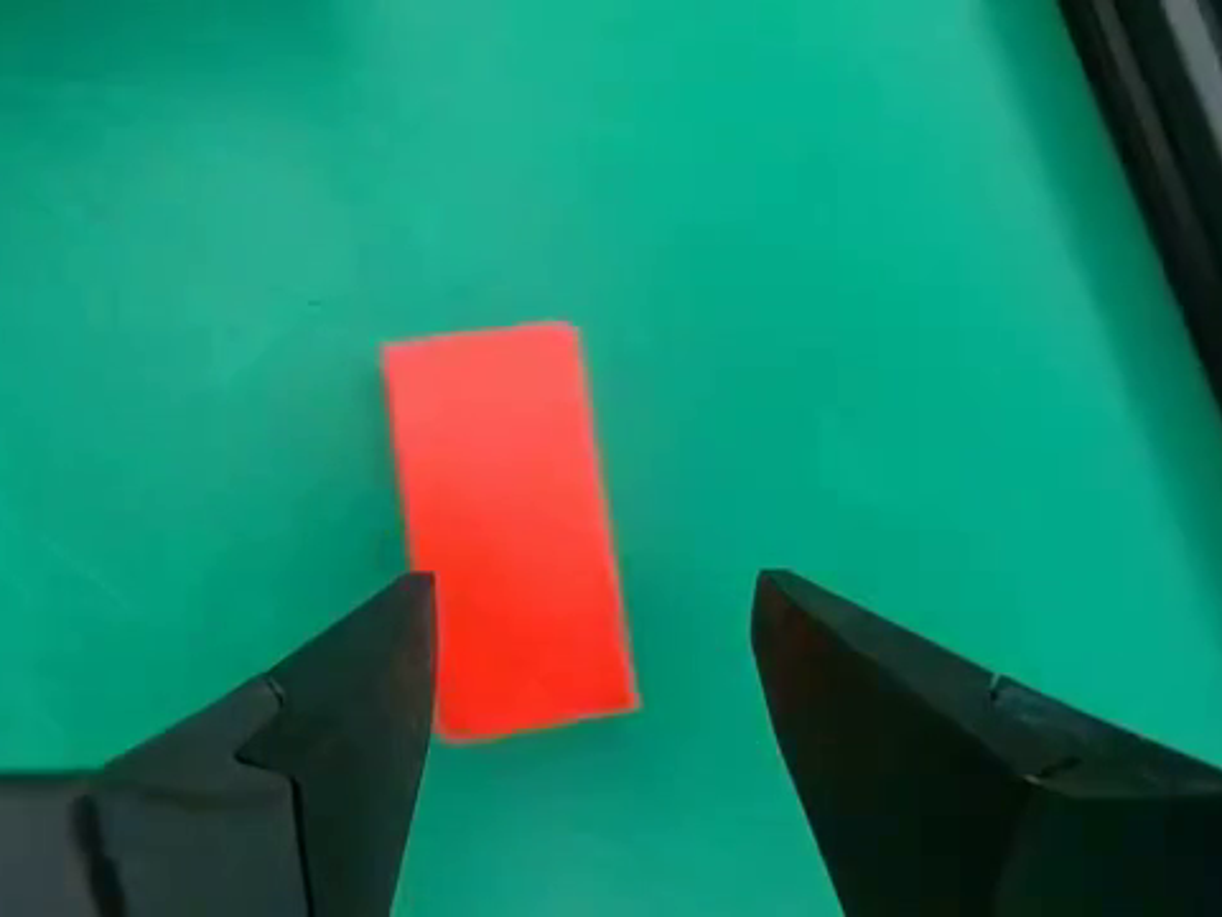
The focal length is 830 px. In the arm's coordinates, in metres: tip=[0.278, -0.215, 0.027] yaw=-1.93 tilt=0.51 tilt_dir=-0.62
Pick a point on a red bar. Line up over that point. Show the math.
Red bar: at (507, 528)
Spot straight below the gripper: (584, 604)
Error right in the image ~ -0.011 m
Error up in the image ~ 0.011 m
Image right, in the arm's axes = (cos(yaw), sin(yaw)) = (cos(-1.93), sin(-1.93)) = (-0.352, -0.936)
Image up, in the arm's axes = (-sin(yaw), cos(yaw)) = (0.936, -0.352)
Move = error right * image right + error up * image up = -0.011 * (-0.352, -0.936) + 0.011 * (0.936, -0.352) = (0.014, 0.006) m
Goal = tip + move = (0.278, -0.215) + (0.014, 0.006) = (0.292, -0.209) m
Length of the move = sqrt(0.014**2 + 0.006**2) = 0.015 m
Lined up before moving (within 0.02 m)? 0.015 < 0.02, so yes
